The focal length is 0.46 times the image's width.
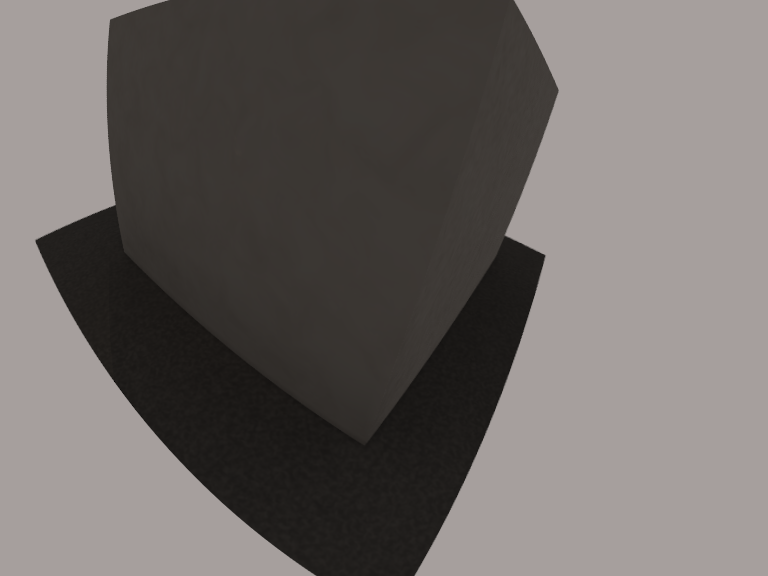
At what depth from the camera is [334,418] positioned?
263.9 cm

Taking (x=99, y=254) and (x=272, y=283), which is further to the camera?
(x=99, y=254)

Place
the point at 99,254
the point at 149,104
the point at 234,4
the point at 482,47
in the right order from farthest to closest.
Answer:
the point at 99,254 > the point at 149,104 > the point at 234,4 > the point at 482,47

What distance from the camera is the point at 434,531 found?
2108 mm

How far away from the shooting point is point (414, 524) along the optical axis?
213.5 centimetres

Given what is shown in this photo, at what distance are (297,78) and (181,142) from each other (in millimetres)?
1281

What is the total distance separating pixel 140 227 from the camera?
3.150m

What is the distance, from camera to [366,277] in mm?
1823

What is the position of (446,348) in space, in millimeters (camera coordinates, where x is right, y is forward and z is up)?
(678, 3728, -657)

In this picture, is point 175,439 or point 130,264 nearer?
point 175,439

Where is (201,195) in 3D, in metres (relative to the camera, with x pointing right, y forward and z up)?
(-1.345, 2.284, 0.682)

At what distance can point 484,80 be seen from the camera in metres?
1.113

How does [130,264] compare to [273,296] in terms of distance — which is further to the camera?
[130,264]

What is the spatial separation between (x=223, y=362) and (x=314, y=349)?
1.180m

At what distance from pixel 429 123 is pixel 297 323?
155.7 centimetres

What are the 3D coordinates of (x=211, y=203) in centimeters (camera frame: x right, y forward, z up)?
(-123.6, 225.6, 60.5)

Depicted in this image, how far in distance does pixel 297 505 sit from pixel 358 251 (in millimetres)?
1807

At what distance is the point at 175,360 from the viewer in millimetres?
2786

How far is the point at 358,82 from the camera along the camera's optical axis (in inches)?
53.40

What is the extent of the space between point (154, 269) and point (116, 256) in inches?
40.27

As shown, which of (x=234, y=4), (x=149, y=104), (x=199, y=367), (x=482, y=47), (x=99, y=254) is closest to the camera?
(x=482, y=47)

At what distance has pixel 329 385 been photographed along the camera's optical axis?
8.042 ft

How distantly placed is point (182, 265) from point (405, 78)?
264.6 centimetres
